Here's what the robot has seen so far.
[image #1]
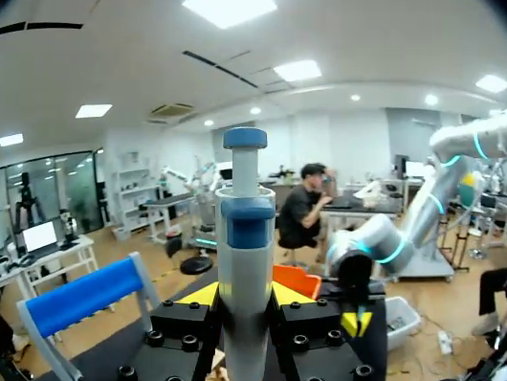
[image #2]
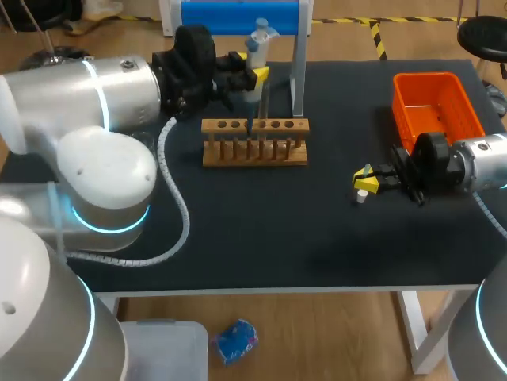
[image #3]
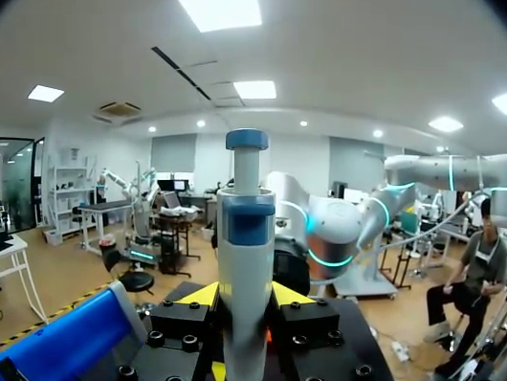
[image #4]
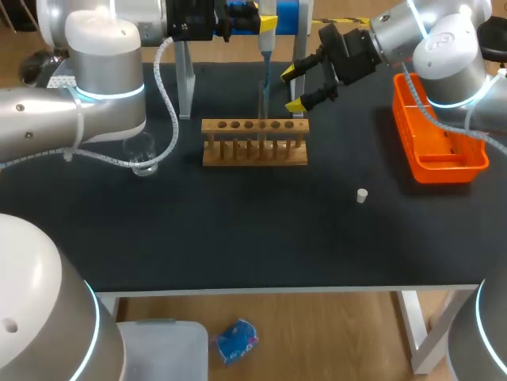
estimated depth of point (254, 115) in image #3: 3.9 m.
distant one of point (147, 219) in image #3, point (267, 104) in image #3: Point (267, 104) in image #3.
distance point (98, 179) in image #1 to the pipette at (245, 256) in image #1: 6.2 m.
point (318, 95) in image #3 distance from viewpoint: 2.9 m.
